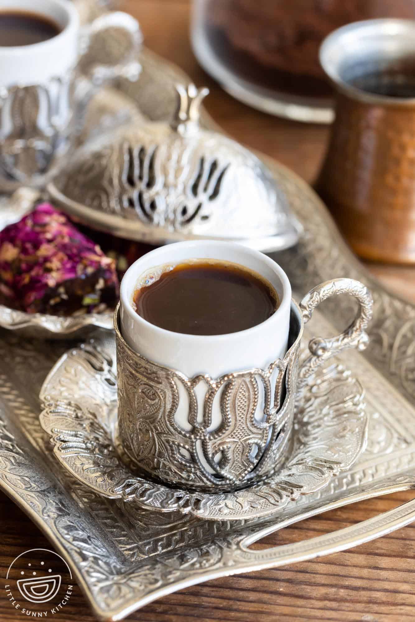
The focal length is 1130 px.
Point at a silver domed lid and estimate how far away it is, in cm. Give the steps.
Position in the image: (175, 185)
Edges: (67, 166), (287, 202)
Size in pixels = √((287 - 67)² + (202 - 166)²) = 223 px
True size ≈ 9.5 cm
Distance from the camera = focal length · true size / size in pixels = 1130 · 9.5 / 223 = 48.1 cm
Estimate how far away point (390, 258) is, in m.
0.528
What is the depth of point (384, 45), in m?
0.531
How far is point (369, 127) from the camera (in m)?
0.504
